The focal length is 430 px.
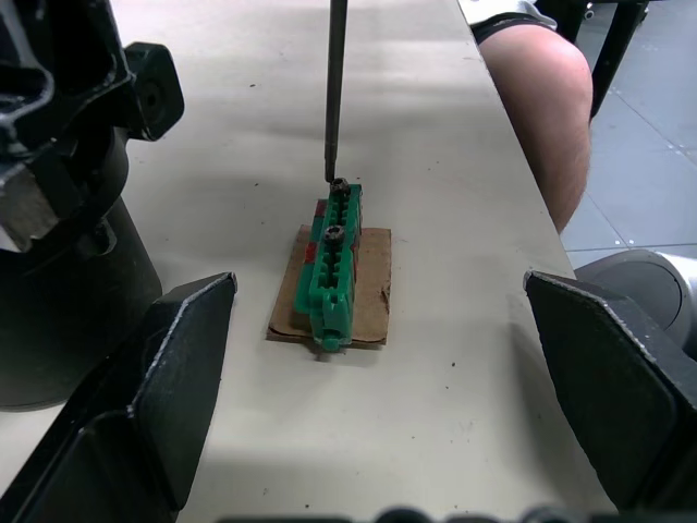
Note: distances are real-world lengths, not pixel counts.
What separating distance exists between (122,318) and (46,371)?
0.02 m

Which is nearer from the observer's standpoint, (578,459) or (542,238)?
(578,459)

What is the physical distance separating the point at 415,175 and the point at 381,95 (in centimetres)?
6.3

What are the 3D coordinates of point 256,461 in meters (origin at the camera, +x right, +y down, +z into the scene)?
(-0.017, 0.040, 0.083)

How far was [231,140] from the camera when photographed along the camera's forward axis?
6.50 inches

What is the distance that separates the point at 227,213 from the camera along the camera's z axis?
0.441 feet

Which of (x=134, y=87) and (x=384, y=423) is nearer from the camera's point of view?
(x=134, y=87)

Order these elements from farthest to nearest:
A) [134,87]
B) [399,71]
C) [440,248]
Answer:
[399,71], [440,248], [134,87]

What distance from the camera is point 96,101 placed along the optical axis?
0.06 metres

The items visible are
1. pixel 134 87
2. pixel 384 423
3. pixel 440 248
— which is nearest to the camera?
pixel 134 87

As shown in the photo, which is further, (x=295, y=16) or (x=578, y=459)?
(x=295, y=16)

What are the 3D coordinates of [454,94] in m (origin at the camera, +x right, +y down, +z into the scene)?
(0.050, -0.075, 0.194)

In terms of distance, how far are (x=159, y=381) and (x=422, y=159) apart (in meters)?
0.12

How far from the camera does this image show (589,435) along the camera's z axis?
74mm

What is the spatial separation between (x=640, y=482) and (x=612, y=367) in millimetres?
16

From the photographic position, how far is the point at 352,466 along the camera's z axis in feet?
0.27

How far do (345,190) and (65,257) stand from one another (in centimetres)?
6.6

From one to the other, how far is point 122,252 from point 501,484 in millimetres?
87

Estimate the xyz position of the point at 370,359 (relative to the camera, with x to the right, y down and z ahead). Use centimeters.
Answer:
(0.6, 2.3, 9.8)

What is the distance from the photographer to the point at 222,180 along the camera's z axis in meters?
0.15

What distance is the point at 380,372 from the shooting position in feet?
0.32

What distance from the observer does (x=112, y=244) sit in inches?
3.06

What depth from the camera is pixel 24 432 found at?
0.09m
